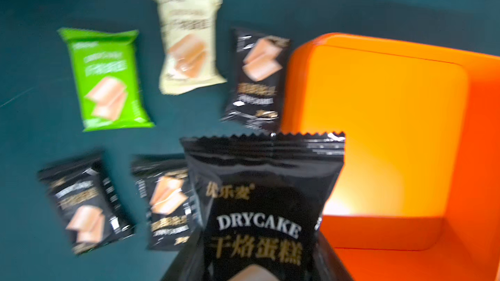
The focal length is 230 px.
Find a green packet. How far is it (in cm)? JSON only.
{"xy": [100, 52], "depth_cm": 18.5}
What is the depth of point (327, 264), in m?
0.07
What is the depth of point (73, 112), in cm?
20.1
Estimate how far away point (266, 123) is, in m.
0.20
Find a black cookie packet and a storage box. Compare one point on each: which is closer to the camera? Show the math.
Black cookie packet: pixel (81, 191), depth ≈ 19.3 cm
Storage box: pixel (434, 112), depth ≈ 22.1 cm
Compare the depths: 19.3 < 22.1
Closer to the camera: black cookie packet
